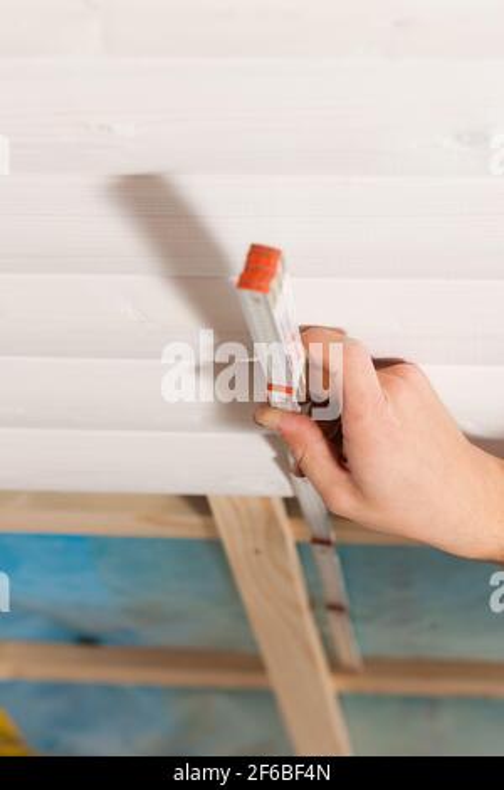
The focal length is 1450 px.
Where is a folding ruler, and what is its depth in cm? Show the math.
Pixel: (288, 392)
Edge pixels: (254, 244), (348, 664)
Size in the image = √((348 − 254)² + (664 − 244)²) = 430 px
Physical size ≈ 33.0 cm
Distance = focal length × physical size ÷ size in the image = 1450 × 33.0 ÷ 430 = 111.3 cm
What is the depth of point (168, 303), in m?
1.237
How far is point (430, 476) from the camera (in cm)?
126.3
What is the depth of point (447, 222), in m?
1.124
